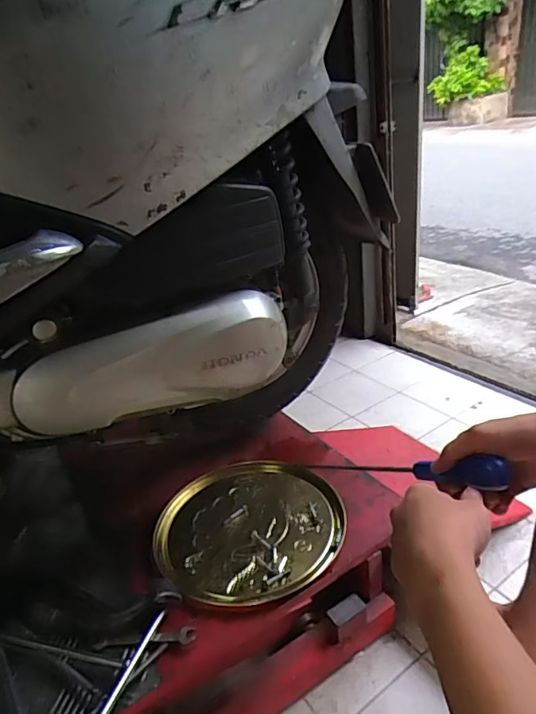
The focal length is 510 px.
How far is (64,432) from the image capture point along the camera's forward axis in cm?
55.5

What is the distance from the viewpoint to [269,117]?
550mm

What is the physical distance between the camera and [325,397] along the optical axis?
1.600 metres

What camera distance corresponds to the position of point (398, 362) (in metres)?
1.748

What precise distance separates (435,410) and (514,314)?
88.9 cm

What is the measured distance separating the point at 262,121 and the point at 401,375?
1237 millimetres

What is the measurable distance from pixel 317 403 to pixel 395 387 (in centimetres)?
25.3

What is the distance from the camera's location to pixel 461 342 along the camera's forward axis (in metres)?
1.906

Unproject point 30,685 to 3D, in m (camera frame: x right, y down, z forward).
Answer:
(-0.256, 0.354, 0.547)

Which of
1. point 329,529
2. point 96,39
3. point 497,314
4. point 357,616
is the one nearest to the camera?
point 96,39

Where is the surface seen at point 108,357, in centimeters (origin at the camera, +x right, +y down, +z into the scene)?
(-17.3, 0.0, 55.1)

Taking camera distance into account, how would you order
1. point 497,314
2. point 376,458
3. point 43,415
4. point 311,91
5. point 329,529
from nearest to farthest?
point 43,415 < point 311,91 < point 329,529 < point 376,458 < point 497,314

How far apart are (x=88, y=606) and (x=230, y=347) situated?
1.144ft

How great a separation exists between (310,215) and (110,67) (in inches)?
19.01

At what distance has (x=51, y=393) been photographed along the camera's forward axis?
53.2cm

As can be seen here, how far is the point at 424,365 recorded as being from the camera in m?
1.734

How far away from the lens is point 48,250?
0.410m

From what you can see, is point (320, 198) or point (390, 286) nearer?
point (320, 198)

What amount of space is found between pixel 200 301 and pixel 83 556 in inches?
15.39

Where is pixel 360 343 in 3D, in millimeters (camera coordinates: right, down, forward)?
(346, -52, 1899)

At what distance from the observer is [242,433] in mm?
964

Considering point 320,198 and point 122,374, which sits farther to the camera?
point 320,198

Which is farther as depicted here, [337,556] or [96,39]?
[337,556]
